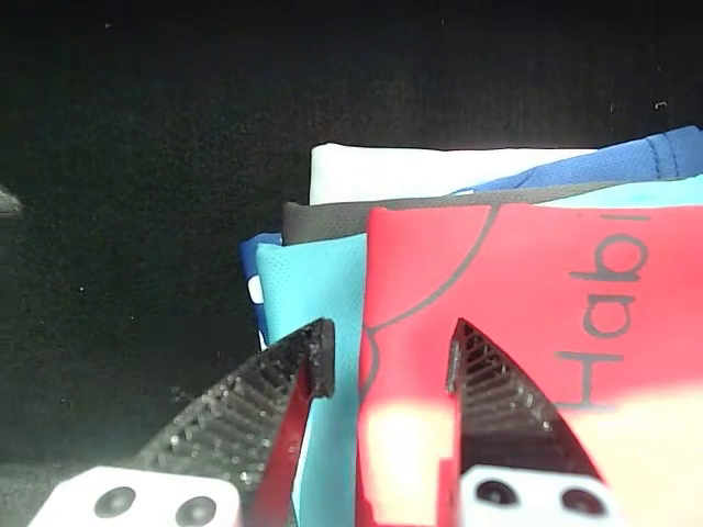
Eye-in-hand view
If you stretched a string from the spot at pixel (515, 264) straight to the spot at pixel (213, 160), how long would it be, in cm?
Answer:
12.7
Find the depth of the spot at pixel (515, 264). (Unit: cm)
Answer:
14.1
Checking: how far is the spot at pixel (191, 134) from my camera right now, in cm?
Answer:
20.3
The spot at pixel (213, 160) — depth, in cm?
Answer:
20.4
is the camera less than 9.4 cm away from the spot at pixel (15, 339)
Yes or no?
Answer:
no
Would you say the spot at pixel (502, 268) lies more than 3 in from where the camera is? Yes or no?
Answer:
yes
